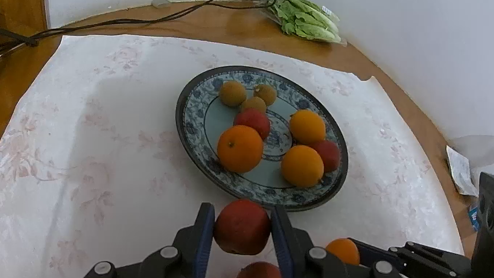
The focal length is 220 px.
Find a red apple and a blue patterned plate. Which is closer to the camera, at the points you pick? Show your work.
Red apple: pixel (242, 228), depth ≈ 10.5 cm
Blue patterned plate: pixel (192, 93), depth ≈ 20.3 cm
Depths: 10.5 < 20.3
Closer: red apple
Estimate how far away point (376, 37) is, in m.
0.527
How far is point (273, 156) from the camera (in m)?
0.202
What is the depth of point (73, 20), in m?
0.269
